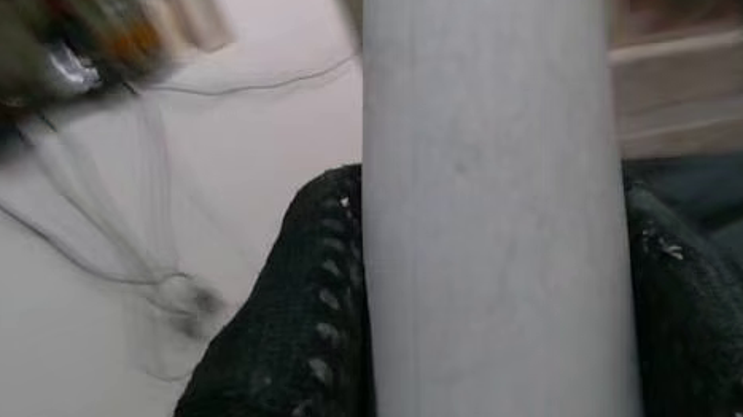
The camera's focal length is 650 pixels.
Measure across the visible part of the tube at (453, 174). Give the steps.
True span ≈ 3.0 cm
Edge pixels: (363, 183), (620, 160)
Apparent span = √((620 − 363)² + (183 − 160)²) = 258 px
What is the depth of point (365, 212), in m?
0.077
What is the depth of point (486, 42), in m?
0.070
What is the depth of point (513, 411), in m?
0.065
